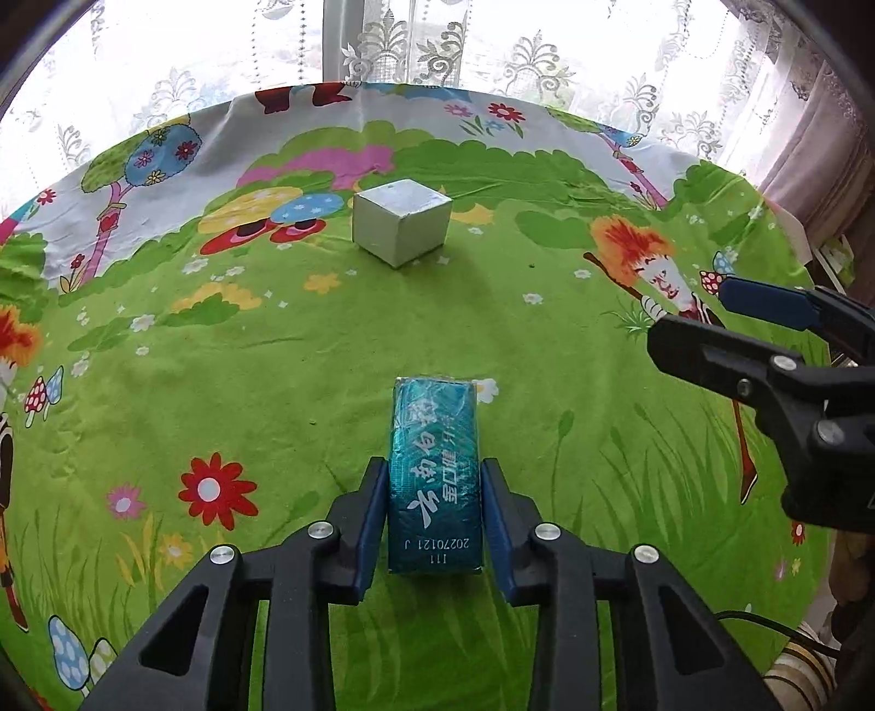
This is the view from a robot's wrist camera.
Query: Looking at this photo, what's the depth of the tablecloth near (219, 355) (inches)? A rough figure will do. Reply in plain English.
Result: Seen from the camera, the tablecloth lies at a depth of 6 inches.
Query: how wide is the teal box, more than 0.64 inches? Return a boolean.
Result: True
